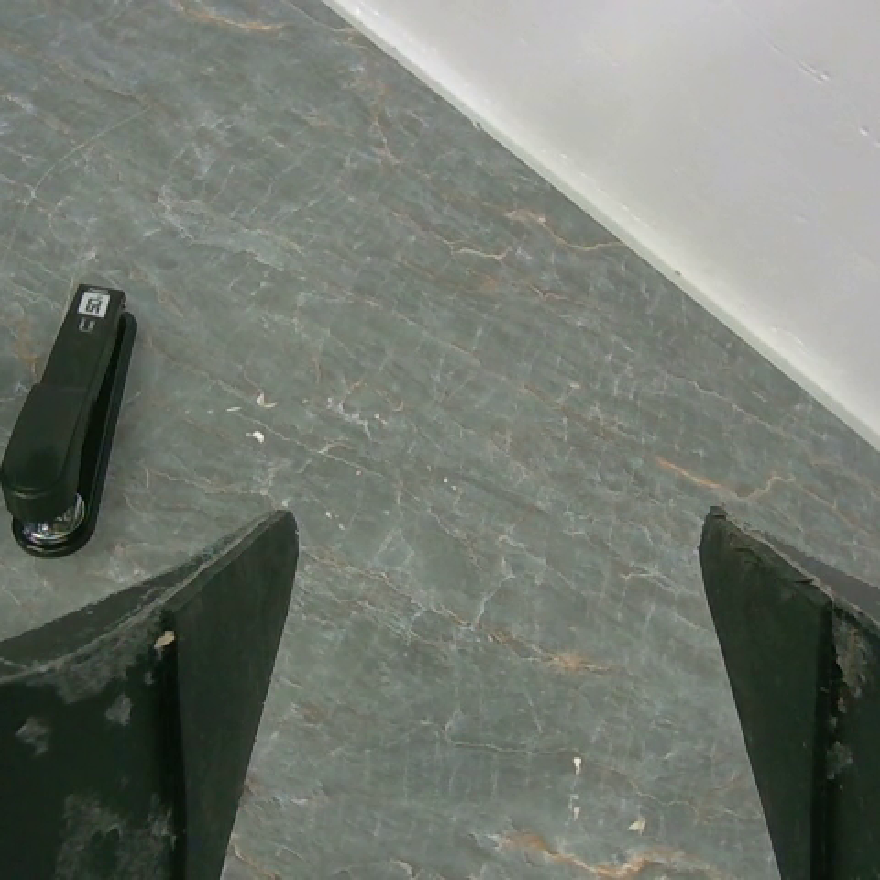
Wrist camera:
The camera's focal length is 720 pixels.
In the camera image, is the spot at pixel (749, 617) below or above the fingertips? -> below
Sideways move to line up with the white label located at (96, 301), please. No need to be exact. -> left 22cm
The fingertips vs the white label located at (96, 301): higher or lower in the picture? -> lower
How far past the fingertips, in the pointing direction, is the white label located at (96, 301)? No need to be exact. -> 23cm
